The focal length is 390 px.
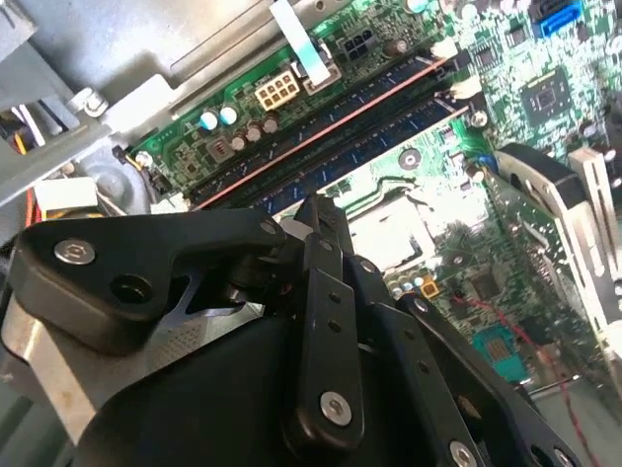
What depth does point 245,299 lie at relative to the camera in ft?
0.35

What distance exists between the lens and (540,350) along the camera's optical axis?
252 mm

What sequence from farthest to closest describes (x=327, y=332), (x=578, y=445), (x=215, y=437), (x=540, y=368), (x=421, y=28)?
(x=540, y=368), (x=578, y=445), (x=421, y=28), (x=327, y=332), (x=215, y=437)

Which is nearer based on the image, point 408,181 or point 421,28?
point 421,28

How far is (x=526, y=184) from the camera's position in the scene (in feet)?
0.55

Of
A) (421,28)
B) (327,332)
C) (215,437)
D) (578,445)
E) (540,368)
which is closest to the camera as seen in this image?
(215,437)

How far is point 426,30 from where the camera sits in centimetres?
17.6

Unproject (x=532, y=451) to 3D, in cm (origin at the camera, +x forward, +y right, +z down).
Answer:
(7.8, 4.4, 4.4)

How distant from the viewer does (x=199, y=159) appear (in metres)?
0.20

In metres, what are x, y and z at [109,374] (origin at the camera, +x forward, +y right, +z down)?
(0.064, -0.034, 0.023)

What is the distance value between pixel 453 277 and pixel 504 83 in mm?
118

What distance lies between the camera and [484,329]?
27.3 cm

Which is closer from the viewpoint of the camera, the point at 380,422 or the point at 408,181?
the point at 380,422

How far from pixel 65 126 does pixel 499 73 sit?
0.22m

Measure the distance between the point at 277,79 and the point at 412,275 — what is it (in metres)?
0.14

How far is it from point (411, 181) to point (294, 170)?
6.5cm

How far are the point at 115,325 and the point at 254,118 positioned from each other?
145 mm

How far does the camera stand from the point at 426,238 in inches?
9.02

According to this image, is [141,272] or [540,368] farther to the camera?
[540,368]

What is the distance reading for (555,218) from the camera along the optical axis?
0.15m

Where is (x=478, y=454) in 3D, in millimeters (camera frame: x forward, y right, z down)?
(66, 28, 37)

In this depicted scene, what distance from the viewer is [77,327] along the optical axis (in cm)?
6.4
